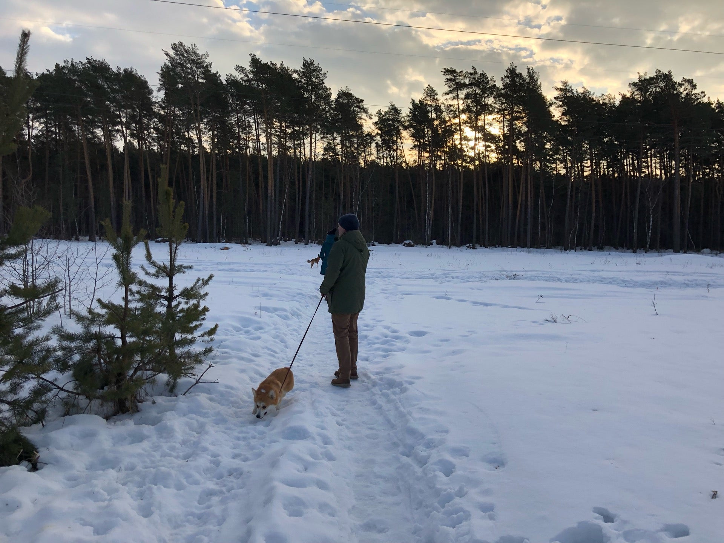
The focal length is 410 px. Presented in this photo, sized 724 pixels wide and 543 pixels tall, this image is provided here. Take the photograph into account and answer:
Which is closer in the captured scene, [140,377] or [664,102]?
[140,377]

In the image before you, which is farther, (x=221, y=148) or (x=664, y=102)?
(x=221, y=148)

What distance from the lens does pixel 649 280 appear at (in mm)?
14227

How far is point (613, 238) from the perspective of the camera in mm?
43969

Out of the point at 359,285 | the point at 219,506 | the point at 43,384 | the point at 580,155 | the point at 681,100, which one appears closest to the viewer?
the point at 219,506

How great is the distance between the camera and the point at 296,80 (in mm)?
29141

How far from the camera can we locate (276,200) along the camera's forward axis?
3153cm

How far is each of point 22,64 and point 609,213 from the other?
5254cm

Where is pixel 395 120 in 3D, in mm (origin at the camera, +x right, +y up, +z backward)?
(3134, 14058, -37656)

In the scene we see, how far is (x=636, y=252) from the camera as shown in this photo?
34250 mm

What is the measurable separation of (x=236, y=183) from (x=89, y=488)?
1529 inches

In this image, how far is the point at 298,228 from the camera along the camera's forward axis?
125 feet

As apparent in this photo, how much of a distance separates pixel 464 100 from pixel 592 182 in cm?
1360

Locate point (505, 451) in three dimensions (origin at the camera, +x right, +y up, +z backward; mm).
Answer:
(1161, -1450, -3273)

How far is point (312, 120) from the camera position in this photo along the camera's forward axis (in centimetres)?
2966

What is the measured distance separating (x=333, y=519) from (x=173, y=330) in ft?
7.68

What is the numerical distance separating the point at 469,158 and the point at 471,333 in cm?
3177

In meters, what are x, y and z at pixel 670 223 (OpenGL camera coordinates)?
(32.20, 5.06, -42.31)

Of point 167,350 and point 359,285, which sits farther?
point 359,285

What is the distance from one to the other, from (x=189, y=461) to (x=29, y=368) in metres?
1.36

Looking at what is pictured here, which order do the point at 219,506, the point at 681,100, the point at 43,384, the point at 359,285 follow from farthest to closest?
the point at 681,100 → the point at 359,285 → the point at 43,384 → the point at 219,506

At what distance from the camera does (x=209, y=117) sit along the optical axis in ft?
99.2

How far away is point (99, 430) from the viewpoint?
353 centimetres
